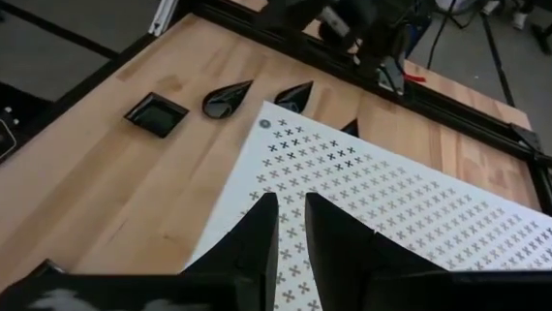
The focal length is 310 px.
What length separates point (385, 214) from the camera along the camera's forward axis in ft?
0.798

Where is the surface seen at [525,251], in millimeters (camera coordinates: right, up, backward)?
(203, -78, -260)

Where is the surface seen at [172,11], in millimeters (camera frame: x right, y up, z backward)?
(-183, 255, -553)

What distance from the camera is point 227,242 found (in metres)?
0.070

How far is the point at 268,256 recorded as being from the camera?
2.56 inches

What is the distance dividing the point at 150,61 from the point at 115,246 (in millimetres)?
305

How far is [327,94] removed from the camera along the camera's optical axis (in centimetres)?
57.2

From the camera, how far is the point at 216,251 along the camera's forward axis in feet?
0.218

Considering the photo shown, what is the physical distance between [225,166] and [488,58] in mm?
3342

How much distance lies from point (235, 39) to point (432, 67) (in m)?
2.403

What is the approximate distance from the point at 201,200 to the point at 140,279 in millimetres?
350

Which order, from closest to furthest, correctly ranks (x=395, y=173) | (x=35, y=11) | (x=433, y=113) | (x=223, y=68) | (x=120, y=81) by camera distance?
1. (x=395, y=173)
2. (x=120, y=81)
3. (x=223, y=68)
4. (x=433, y=113)
5. (x=35, y=11)

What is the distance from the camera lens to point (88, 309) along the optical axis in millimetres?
33

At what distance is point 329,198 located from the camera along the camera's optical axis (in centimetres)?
23.8

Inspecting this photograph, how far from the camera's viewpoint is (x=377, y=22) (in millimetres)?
534

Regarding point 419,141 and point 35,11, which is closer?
point 419,141

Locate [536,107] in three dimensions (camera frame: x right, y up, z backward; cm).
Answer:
(210.3, 39.0, -257.2)

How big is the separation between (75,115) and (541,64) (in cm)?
407.5

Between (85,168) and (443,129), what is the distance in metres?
0.591

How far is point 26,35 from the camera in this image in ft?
5.129

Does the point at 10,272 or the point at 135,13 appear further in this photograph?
the point at 135,13

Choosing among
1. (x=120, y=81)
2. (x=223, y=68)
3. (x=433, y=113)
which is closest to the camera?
(x=120, y=81)
